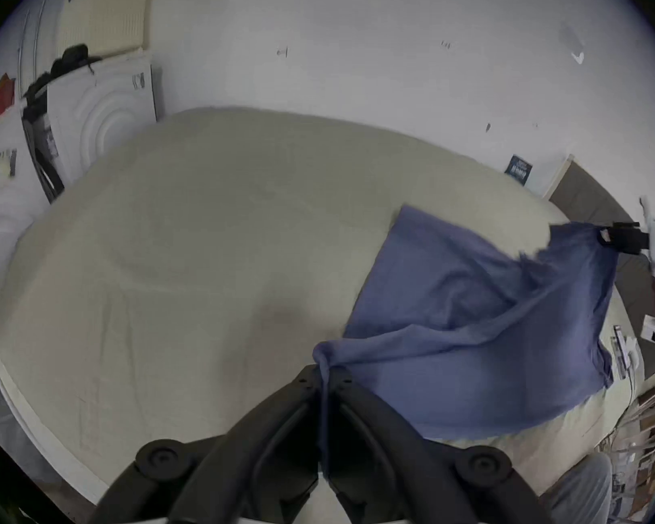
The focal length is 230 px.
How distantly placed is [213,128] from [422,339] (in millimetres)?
766

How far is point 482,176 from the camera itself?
2.273 feet

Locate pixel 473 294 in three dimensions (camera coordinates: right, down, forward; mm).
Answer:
(195, 41, 262)

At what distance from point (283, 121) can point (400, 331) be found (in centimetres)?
76.1

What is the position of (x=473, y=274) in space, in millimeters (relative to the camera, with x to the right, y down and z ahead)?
(211, 16, 286)

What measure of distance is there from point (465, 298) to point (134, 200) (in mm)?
556

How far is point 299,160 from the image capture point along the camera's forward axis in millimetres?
457

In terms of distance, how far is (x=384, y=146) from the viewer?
0.65 metres

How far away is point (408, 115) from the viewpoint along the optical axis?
2.744ft

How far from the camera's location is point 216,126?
593 mm

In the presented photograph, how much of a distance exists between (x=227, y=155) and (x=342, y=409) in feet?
1.71

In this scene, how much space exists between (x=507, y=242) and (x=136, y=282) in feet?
2.19

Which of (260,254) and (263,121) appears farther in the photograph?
(263,121)

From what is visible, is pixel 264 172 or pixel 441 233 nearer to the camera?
pixel 441 233

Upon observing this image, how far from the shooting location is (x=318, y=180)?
1.337ft

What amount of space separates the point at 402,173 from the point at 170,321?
1.769 feet

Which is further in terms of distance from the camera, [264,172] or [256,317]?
[264,172]

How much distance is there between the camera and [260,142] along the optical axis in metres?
0.51

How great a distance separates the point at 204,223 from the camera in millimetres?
292

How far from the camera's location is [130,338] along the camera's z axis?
6.79 inches

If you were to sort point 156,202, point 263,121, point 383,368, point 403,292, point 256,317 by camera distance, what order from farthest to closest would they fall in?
1. point 263,121
2. point 156,202
3. point 403,292
4. point 256,317
5. point 383,368

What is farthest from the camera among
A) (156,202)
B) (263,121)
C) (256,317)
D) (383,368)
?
(263,121)

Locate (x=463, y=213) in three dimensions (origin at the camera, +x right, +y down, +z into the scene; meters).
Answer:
(0.298, -0.110, 0.438)
